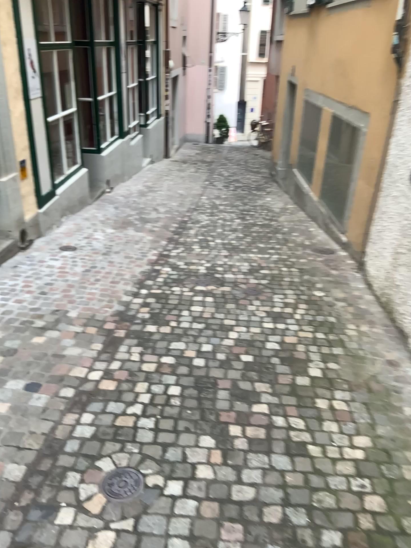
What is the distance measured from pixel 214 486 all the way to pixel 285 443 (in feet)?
1.49

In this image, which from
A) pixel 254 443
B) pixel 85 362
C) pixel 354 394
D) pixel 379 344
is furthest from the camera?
pixel 379 344

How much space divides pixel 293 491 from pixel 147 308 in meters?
1.94

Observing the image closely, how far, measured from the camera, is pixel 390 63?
154 inches

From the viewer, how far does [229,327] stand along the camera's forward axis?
339 cm

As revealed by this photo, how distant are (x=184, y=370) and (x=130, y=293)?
1193mm

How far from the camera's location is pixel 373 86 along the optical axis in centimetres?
417

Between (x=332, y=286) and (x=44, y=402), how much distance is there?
2.70m

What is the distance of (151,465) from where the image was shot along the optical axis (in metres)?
2.10

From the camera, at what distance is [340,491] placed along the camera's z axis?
6.57 feet

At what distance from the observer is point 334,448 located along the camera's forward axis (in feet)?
7.38

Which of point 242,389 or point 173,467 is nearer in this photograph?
point 173,467

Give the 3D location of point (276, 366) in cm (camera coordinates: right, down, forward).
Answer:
(45, 58, 293)

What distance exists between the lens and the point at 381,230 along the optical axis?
401cm

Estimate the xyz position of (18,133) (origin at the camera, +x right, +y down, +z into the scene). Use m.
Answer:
(-1.76, -1.32, 4.31)

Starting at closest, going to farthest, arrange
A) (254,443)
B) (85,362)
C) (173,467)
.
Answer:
(173,467)
(254,443)
(85,362)

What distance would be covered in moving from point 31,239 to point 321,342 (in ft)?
9.97

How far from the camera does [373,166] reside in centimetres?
408

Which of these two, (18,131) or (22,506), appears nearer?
(22,506)

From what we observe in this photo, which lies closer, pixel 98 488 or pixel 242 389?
pixel 98 488

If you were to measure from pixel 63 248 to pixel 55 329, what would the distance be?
1661 millimetres

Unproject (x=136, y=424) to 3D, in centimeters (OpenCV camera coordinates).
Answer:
(-35, 77, 235)

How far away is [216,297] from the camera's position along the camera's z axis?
12.7ft
